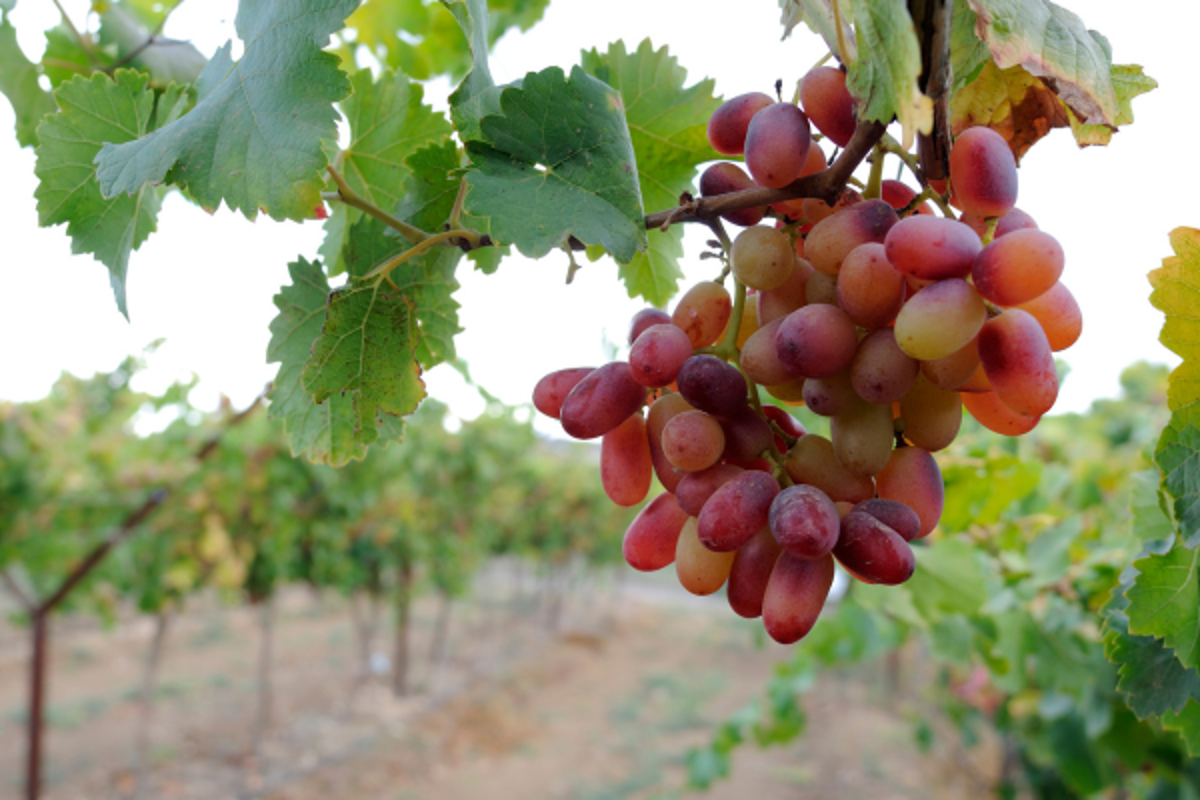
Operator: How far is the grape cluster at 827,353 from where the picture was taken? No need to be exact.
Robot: 22 cm
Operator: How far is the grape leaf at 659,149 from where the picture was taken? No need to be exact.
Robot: 32 cm
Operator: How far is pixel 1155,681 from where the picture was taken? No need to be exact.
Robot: 30 cm
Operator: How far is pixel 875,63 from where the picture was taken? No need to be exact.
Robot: 19 cm
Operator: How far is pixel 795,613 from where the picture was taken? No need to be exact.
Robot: 21 cm
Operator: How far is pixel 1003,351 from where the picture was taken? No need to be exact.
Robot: 21 cm
